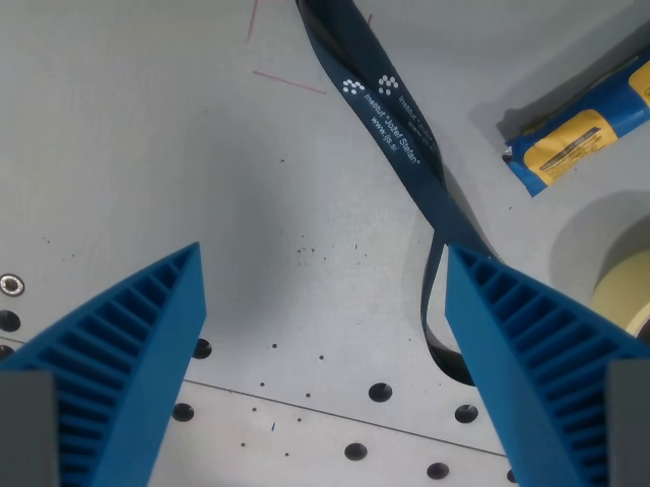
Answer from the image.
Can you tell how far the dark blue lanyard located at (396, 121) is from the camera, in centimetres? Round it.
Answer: approx. 38 cm
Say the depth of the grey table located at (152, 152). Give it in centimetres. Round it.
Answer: approx. 40 cm
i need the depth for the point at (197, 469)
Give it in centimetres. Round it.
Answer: approx. 52 cm
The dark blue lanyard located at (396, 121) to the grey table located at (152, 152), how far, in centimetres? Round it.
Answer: approx. 16 cm
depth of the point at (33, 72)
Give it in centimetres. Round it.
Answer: approx. 38 cm
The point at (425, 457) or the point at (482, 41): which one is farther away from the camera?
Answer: the point at (425, 457)
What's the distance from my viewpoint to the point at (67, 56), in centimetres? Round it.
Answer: approx. 37 cm
